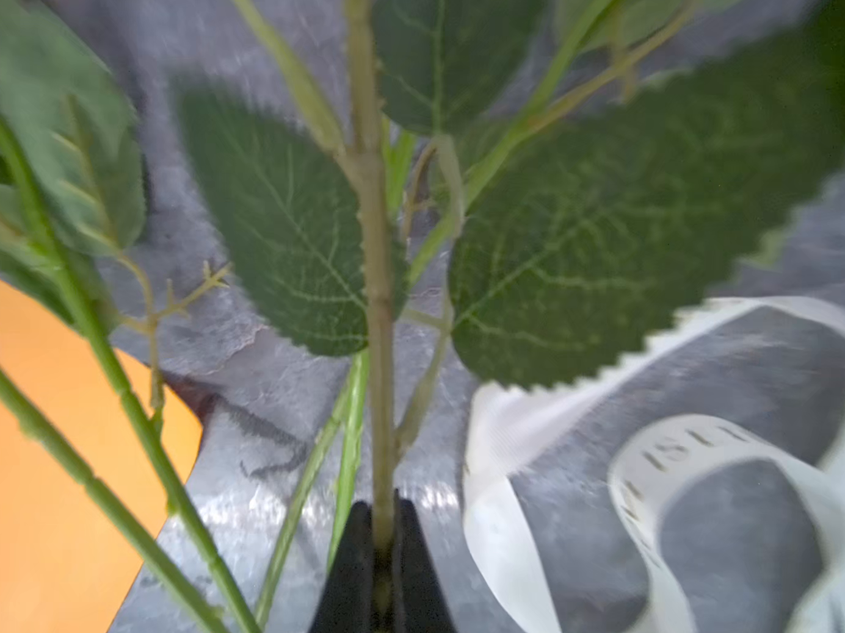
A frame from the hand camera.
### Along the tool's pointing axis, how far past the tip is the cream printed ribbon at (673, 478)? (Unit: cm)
2.4 cm

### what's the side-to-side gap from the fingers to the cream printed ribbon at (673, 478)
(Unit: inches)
3.5 in to the right

